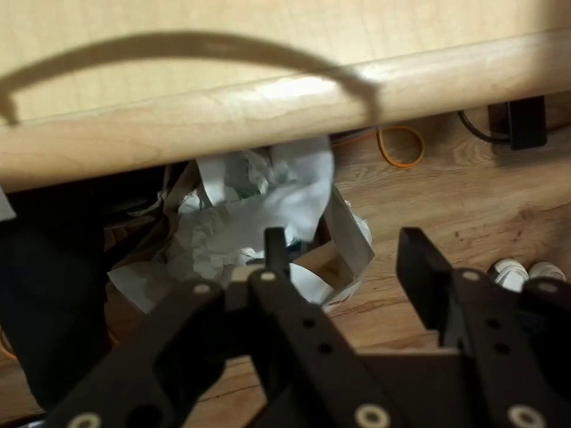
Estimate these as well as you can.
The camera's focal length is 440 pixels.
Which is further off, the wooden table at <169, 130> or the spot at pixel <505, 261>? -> I think the spot at pixel <505, 261>.
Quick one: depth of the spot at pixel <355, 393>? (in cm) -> The spot at pixel <355, 393> sits about 7.5 cm away.
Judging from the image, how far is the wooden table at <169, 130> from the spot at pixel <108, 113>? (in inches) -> It's about 1.0 in.
